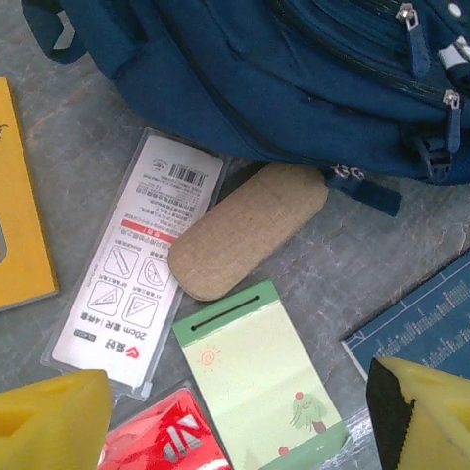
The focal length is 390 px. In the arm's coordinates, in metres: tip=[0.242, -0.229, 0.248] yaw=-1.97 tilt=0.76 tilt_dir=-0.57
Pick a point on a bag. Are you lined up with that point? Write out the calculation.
Bag: at (248, 79)
Going straight down, the gripper lands at: (197, 362)
Offset right in the picture ~ 0.020 m
Offset up in the picture ~ 0.160 m
Picture right, in the arm's axes = (cos(yaw), sin(yaw)) = (cos(-1.97), sin(-1.97)) = (-0.389, -0.921)
Picture up, in the arm's axes = (-sin(yaw), cos(yaw)) = (0.921, -0.389)
Move = offset right * picture right + offset up * picture up = 0.020 * (-0.389, -0.921) + 0.160 * (0.921, -0.389) = (0.140, -0.081) m
Target = tip + move = (0.242, -0.229) + (0.140, -0.081) = (0.382, -0.310) m
Length of the move = sqrt(0.140**2 + (-0.081)**2) = 0.162 m
Lined up (within 0.02 m)? 0.162 >= 0.02, so no
